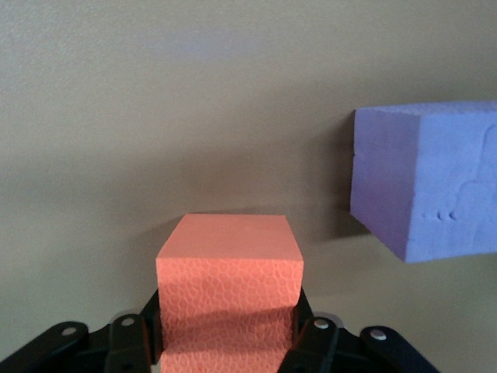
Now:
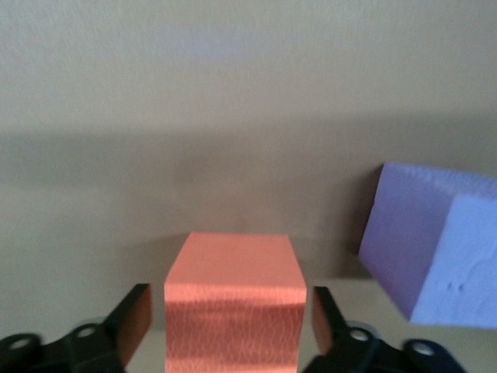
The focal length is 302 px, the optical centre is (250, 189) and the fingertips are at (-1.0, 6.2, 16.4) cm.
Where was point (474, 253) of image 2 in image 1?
[457, 175]
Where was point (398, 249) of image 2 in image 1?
[382, 190]
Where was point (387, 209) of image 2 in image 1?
[367, 155]
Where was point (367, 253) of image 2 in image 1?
[357, 205]
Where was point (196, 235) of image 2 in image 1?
[190, 216]
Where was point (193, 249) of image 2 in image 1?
[187, 228]
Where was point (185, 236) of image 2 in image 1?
[179, 218]
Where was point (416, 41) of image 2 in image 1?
out of view
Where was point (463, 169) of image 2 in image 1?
[440, 99]
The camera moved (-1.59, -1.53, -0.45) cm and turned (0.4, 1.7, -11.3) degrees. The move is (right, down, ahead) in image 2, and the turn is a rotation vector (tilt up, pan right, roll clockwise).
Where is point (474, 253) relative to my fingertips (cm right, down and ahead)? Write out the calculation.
Match in image 1: (457, 175)
Lens distortion: small
With the camera's turn undone = (457, 175) rotated by (-0.4, -1.7, 11.3) degrees = (443, 217)
Shift in y = 217 - 253 = -36 px
Pixels from centre = 217 - 189 = 28 px
Depth = (focal length · move down - pixels from centre · move ahead) / shift = (302 · (-1.53) - 28 · (-0.45)) / (-36) = (-462.06 - (-12.6)) / (-36) = -449.46 / (-36) = 12.5 cm
Right of the camera = (x - centre x) · depth / focal length = (474 - 250) · 12.5 / 302 = 9.3 cm
Down from the camera = (y - centre y) · depth / focal length = (253 - 189) · 12.5 / 302 = 2.6 cm
Offset = (right, down, depth) - fingertips = (9.3, 2.6, 12.5) - (-1.0, 6.2, 16.4) = (10.3, -3.6, -3.9) cm
Between the fingers? no
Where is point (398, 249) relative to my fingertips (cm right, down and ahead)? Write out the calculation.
Match in image 1: (382, 190)
Lens distortion: small
With the camera's turn undone = (382, 190) rotated by (-0.4, -1.7, 11.3) degrees = (369, 217)
Shift in y = 217 - 249 = -32 px
Pixels from centre = 217 - 189 = 28 px
Depth = (focal length · move down - pixels from centre · move ahead) / shift = (302 · (-1.53) - 28 · (-0.45)) / (-32) = (-462.06 - (-12.6)) / (-32) = -449.46 / (-32) = 14.0 cm
Right of the camera = (x - centre x) · depth / focal length = (398 - 250) · 14.0 / 302 = 6.9 cm
Down from the camera = (y - centre y) · depth / focal length = (249 - 189) · 14.0 / 302 = 2.8 cm
Offset = (right, down, depth) - fingertips = (6.9, 2.8, 14.0) - (-1.0, 6.2, 16.4) = (7.9, -3.4, -2.4) cm
Between the fingers? no
